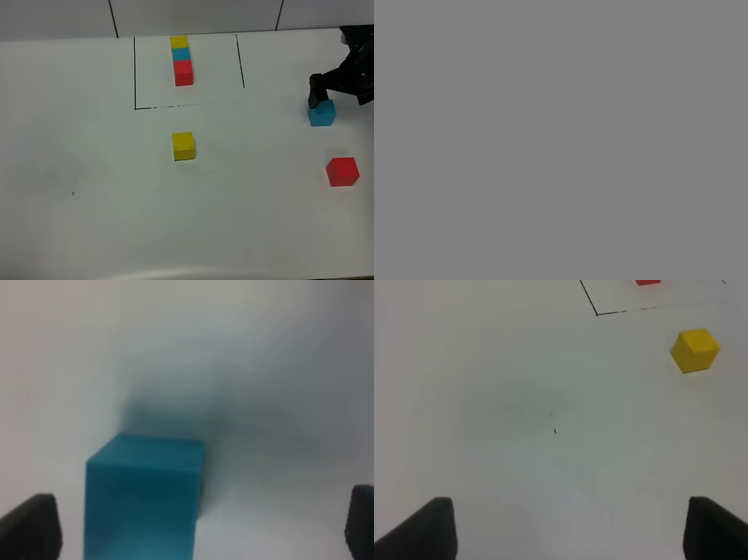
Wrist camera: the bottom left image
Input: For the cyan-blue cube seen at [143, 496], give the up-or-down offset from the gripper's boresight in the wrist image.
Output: Up 0.4 centimeters.
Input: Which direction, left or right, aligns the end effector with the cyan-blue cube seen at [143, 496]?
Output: Left.
